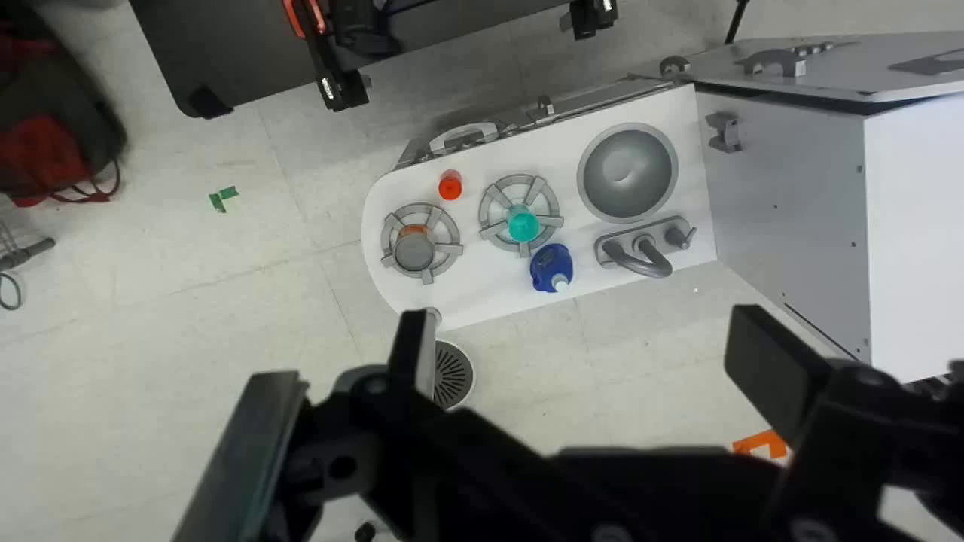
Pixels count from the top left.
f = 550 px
1. Ignore everything else; how wide is the grey basin seen at (630, 164), in millimeters? Roughly is fine.
Close to 160 mm.
2. The spoked grey burner seen at (419, 232): how wide, in millimeters? Roughly is fine.
I'd estimate 131 mm.
3. Depth of the grey basin seen at (630, 164) from the viewer, in millimeters? Roughly is fine.
912 mm or so.
4. What is the distance between the camera and the spoked grey burner seen at (419, 232), in millimeters? Roughly is fine.
About 877 mm from the camera.
